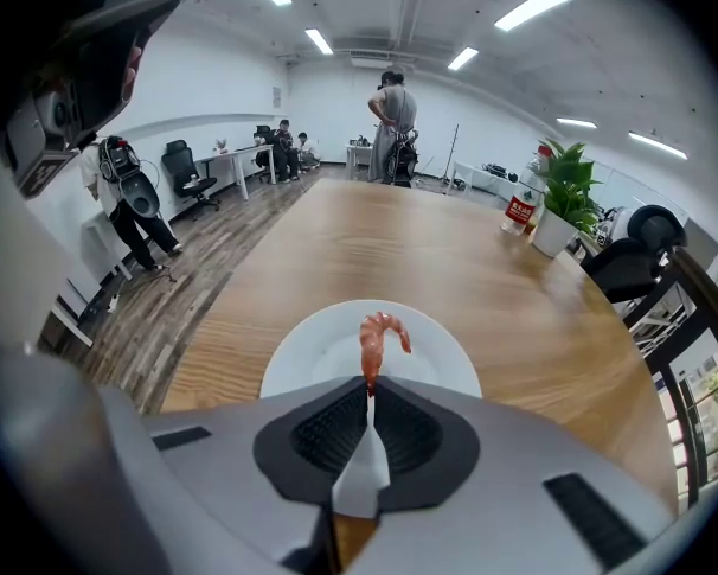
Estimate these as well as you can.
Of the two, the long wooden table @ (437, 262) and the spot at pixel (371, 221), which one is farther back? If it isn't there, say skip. the spot at pixel (371, 221)
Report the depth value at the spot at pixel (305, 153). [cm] approx. 416.8 centimeters
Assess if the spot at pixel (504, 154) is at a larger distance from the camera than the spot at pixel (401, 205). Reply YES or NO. YES
